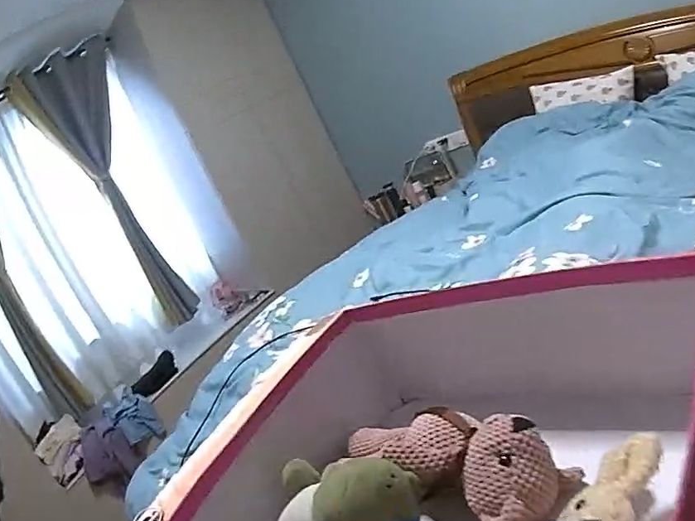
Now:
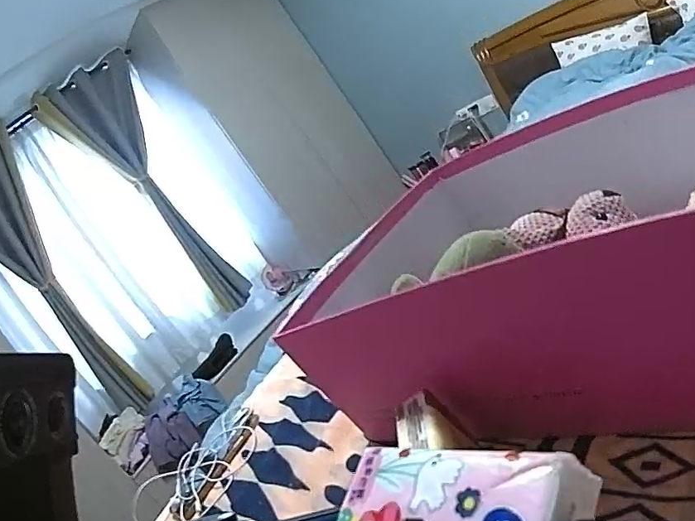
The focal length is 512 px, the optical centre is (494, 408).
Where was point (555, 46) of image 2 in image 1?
[533, 90]
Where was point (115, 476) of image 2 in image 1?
[49, 486]
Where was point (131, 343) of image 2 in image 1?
[74, 347]
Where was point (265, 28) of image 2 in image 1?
[247, 31]
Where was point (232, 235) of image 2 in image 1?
[185, 246]
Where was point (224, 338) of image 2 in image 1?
[166, 355]
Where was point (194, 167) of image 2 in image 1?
[156, 170]
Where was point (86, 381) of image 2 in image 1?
[28, 384]
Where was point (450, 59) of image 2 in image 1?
[426, 88]
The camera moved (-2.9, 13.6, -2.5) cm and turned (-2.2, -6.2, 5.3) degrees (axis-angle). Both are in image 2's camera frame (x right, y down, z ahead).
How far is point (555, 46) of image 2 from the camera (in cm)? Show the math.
In image 1: (533, 90)
Lens distortion: too large to triangulate
Depth: about 172.3 cm
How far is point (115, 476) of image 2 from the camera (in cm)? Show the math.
In image 1: (49, 486)
Lens distortion: too large to triangulate
Depth: about 173.2 cm
